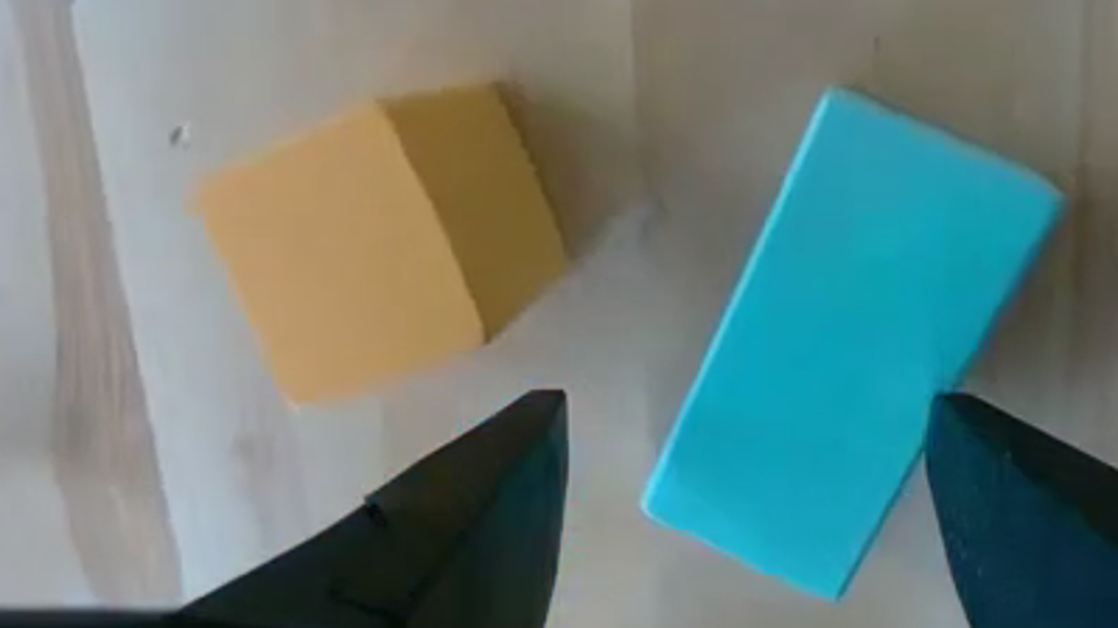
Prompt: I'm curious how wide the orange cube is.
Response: Approximately 41 mm.

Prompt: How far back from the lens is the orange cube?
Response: Approximately 101 mm.

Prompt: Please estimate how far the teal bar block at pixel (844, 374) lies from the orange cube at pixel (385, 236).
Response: Approximately 55 mm.

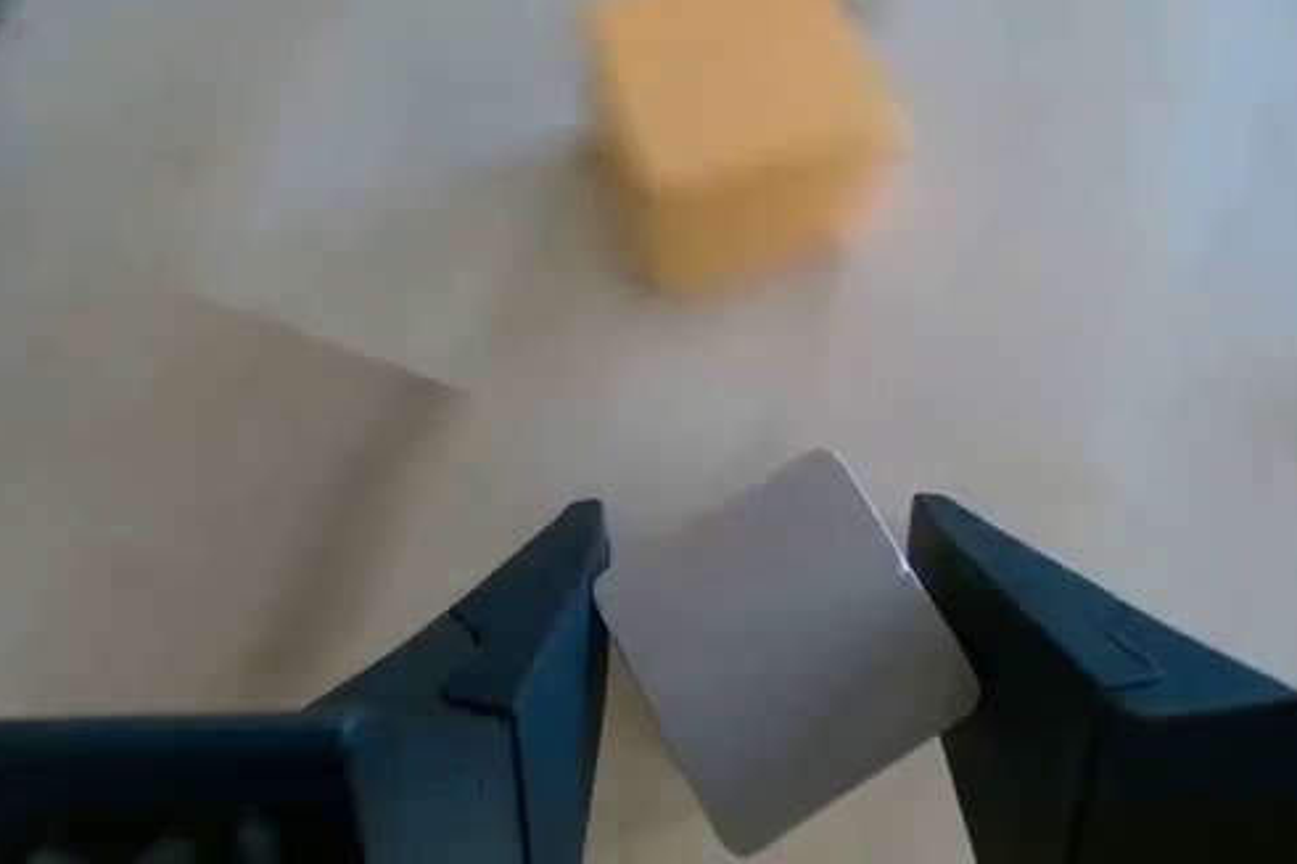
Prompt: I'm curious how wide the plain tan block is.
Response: Approximately 29 mm.

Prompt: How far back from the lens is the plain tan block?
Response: Approximately 83 mm.

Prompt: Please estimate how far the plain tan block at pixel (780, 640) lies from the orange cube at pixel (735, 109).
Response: Approximately 60 mm.

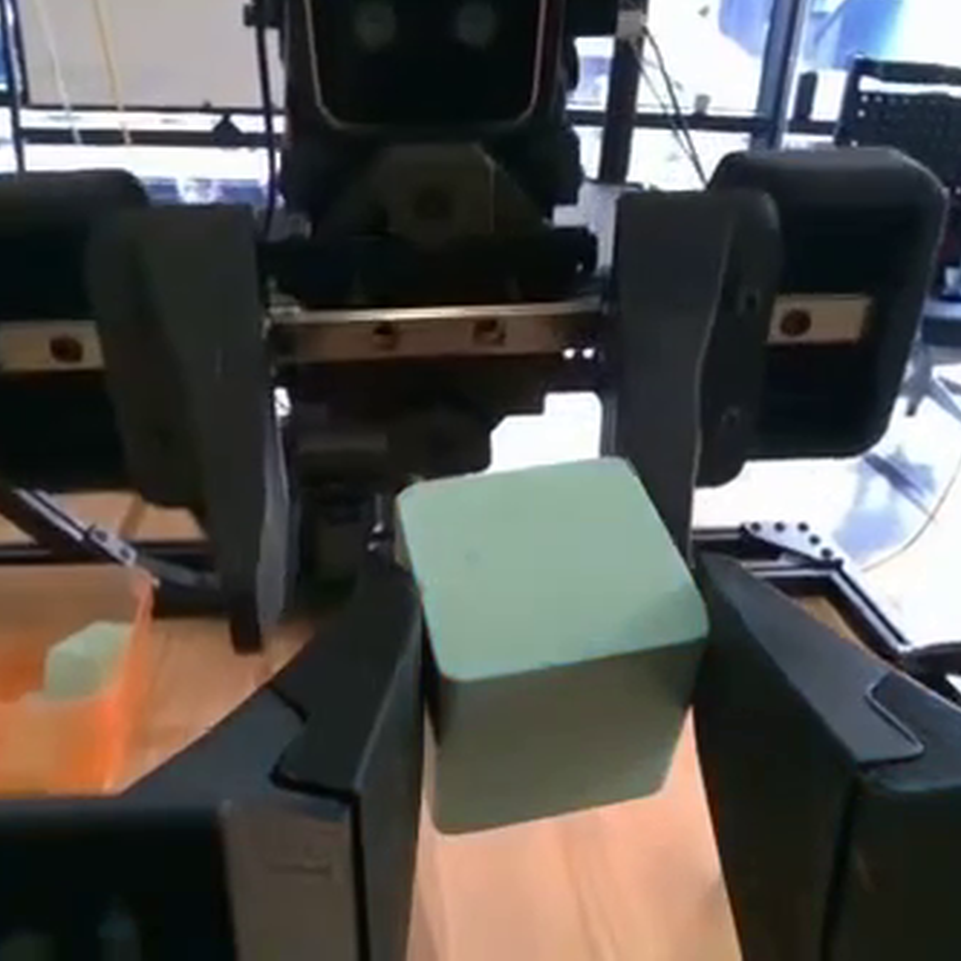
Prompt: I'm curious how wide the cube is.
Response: Approximately 27 mm.

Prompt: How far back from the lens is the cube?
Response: Approximately 90 mm.

